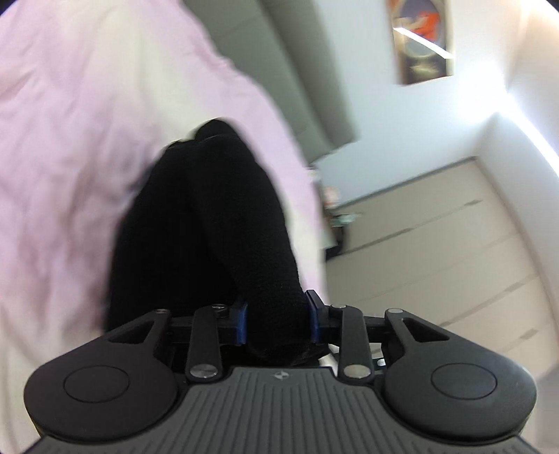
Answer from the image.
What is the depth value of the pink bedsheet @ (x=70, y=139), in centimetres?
17.3 centimeters
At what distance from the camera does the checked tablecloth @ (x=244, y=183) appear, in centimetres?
No checked tablecloth in this image
